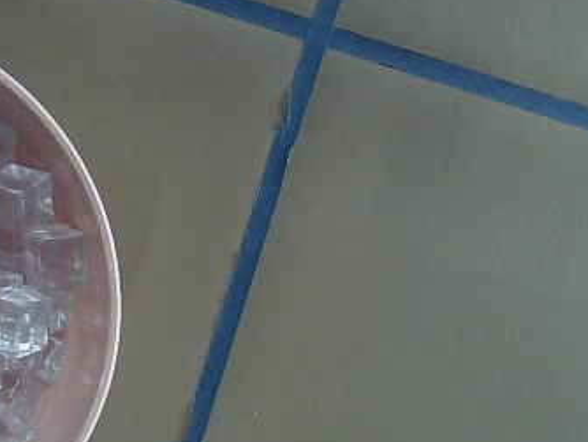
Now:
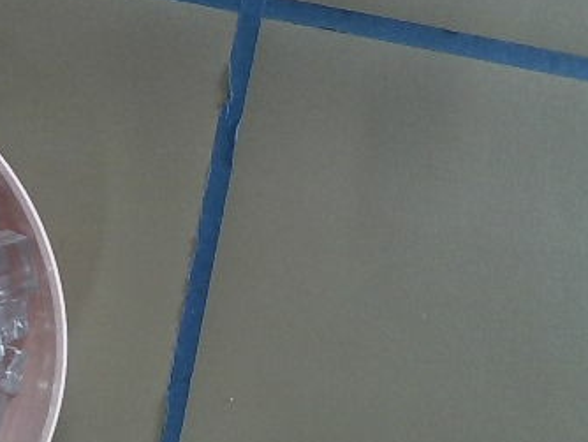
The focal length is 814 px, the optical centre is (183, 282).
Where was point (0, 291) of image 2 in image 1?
[51, 283]
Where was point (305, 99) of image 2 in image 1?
[359, 131]
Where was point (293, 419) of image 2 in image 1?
[312, 439]
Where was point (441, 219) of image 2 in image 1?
[476, 260]
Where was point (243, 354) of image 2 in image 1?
[272, 370]
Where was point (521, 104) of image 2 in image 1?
[566, 159]
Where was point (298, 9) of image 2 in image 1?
[361, 44]
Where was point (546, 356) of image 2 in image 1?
[563, 404]
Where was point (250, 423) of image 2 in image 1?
[271, 438]
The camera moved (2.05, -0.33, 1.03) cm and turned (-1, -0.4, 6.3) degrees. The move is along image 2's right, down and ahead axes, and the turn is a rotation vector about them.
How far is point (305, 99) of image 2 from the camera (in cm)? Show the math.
Same point in image 1: (359, 131)
Lens distortion: small
Corrected for the turn = (359, 131) rotated by (1, 0.4, -6.3) degrees = (347, 97)
Shift in x = 347 - 305 = 42 px
Pixels from centre = 347 - 183 = 164 px
Depth = (focal length * move right - pixels from centre * move ahead) / shift = (814 * 2.05 - 164 * 1.03) / 42 = (1668.7 - 168.92) / 42 = 1499.78 / 42 = 35.7 cm
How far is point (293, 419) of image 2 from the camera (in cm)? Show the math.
Same point in image 1: (312, 439)
Lens distortion: small
Corrected for the turn = (312, 439) rotated by (1, 0.4, -6.3) degrees = (333, 409)
Shift in x = 333 - 293 = 40 px
Pixels from centre = 333 - 183 = 150 px
Depth = (focal length * move right - pixels from centre * move ahead) / shift = (814 * 2.05 - 150 * 1.03) / 40 = (1668.7 - 154.5) / 40 = 1514.2 / 40 = 37.9 cm
